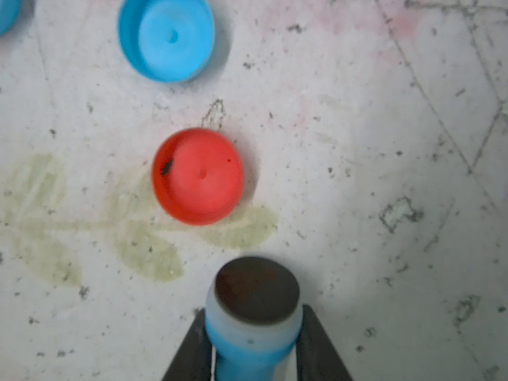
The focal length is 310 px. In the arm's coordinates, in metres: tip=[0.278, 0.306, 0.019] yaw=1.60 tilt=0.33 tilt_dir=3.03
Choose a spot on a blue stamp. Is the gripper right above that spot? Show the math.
Blue stamp: at (255, 338)
Spot straight below the gripper: (252, 325)
Gap right in the picture ≈ 0.000 m
Gap up in the picture ≈ 0.011 m (measured parallel to the ground, though from here the point appears below the landing spot)
Picture right, in the arm's axes = (cos(yaw), sin(yaw)) = (cos(1.60), sin(1.60)) = (-0.029, 1.000)
Picture up, in the arm's axes = (-sin(yaw), cos(yaw)) = (-1.000, -0.029)
Move = gap right · picture right + gap up · picture up = 0.000 · (-0.029, 1.000) + 0.011 · (-1.000, -0.029) = (-0.011, 0.000) m
New position = tip + move = (0.278, 0.306) + (-0.011, 0.000) = (0.267, 0.306) m
Length of the move = √((-0.011)² + 0.000²) = 0.011 m
Lined up (within 0.02 m)? 0.011 < 0.02, so yes
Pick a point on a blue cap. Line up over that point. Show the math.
Blue cap: at (167, 29)
Spot straight below the gripper: (252, 325)
Gap right in the picture ≈ -0.024 m
Gap up in the picture ≈ 0.083 m
Picture right, in the arm's axes = (cos(yaw), sin(yaw)) = (cos(1.60), sin(1.60)) = (-0.029, 1.000)
Picture up, in the arm's axes = (-sin(yaw), cos(yaw)) = (-1.000, -0.029)
Move = gap right · picture right + gap up · picture up = -0.024 · (-0.029, 1.000) + 0.083 · (-1.000, -0.029) = (-0.082, -0.026) m
New position = tip + move = (0.278, 0.306) + (-0.082, -0.026) = (0.196, 0.280) m
Length of the move = √((-0.082)² + (-0.026)²) = 0.086 m
Lined up before moving (within 0.02 m)? 0.086 ≥ 0.02, so no
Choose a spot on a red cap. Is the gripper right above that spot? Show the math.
Red cap: at (198, 176)
Spot straight below the gripper: (252, 325)
Gap right in the picture ≈ -0.016 m
Gap up in the picture ≈ 0.043 m
Picture right, in the arm's axes = (cos(yaw), sin(yaw)) = (cos(1.60), sin(1.60)) = (-0.029, 1.000)
Picture up, in the arm's axes = (-sin(yaw), cos(yaw)) = (-1.000, -0.029)
Move = gap right · picture right + gap up · picture up = -0.016 · (-0.029, 1.000) + 0.043 · (-1.000, -0.029) = (-0.043, -0.017) m
New position = tip + move = (0.278, 0.306) + (-0.043, -0.017) = (0.235, 0.289) m
Length of the move = √((-0.043)² + (-0.017)²) = 0.046 m
Lined up (within 0.02 m)? 0.046 ≥ 0.02, so no
